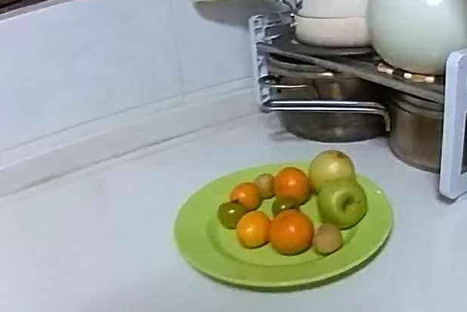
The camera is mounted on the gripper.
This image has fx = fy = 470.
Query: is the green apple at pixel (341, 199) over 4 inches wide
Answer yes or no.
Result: No.
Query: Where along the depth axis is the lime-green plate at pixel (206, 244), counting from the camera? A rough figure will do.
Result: 18 inches.
